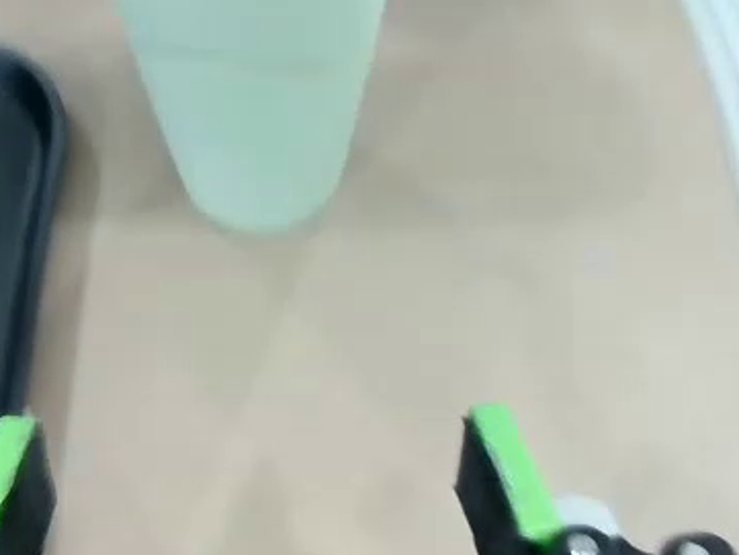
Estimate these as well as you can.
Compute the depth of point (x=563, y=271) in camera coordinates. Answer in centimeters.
28.9 centimeters
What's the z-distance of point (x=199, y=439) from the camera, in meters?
0.250 meters
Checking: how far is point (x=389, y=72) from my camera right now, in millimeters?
315 millimeters
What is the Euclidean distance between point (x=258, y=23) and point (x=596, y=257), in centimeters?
18.4 centimeters
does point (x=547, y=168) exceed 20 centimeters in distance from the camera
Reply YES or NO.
YES
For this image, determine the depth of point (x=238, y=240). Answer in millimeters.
279 millimeters
